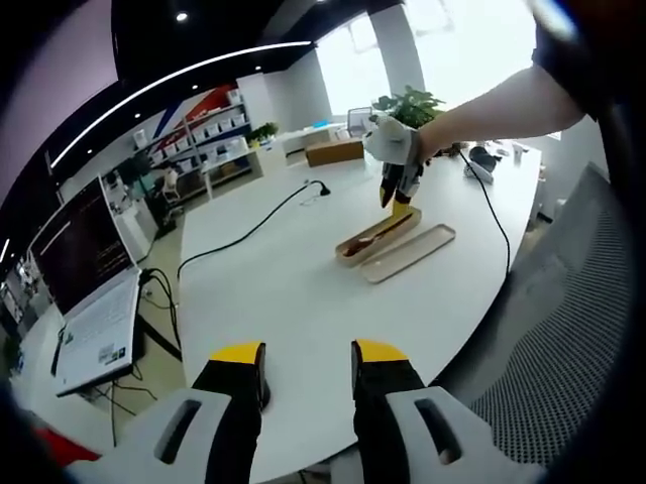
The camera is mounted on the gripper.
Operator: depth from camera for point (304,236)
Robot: 21.1 inches
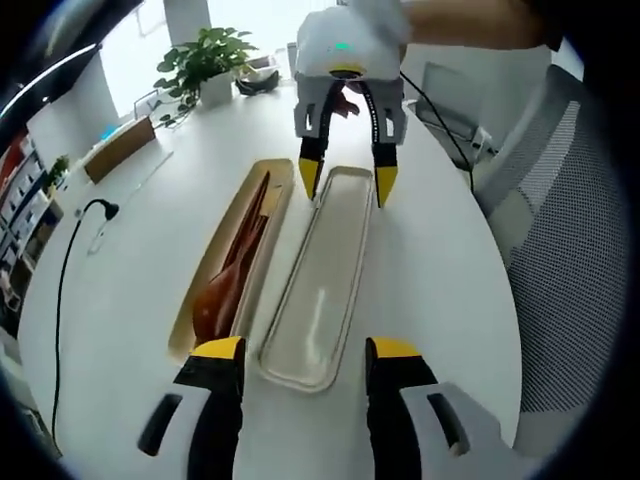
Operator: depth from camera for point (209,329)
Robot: 5.3 inches
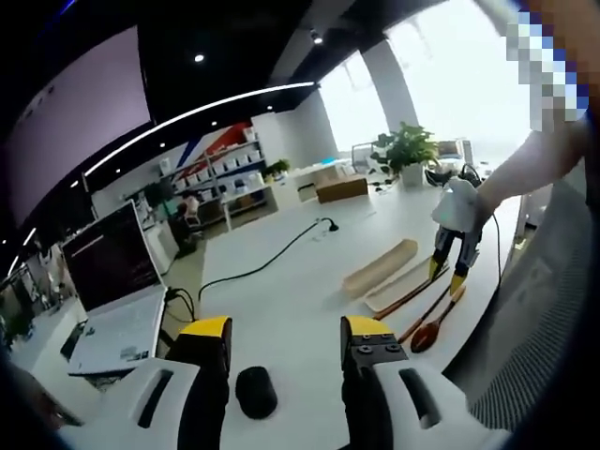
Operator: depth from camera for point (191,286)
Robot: 92.3 inches
